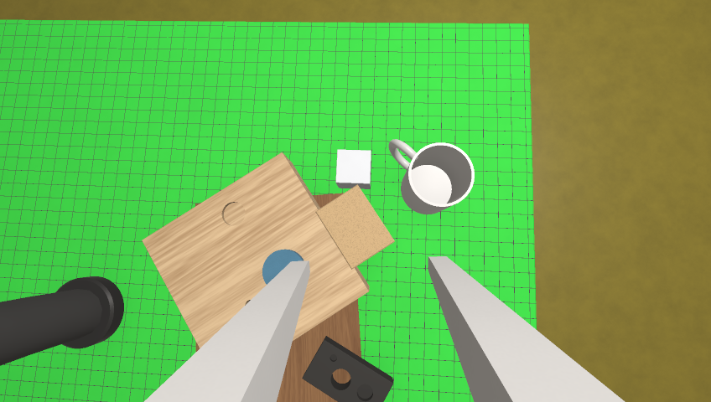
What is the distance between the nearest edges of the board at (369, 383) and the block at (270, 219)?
23 millimetres

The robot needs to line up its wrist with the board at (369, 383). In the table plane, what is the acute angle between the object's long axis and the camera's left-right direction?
30°

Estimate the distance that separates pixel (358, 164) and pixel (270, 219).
127 millimetres

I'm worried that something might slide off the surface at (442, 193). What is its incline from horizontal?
0°

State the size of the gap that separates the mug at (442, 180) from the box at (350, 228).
51 millimetres

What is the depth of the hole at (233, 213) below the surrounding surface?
5 millimetres

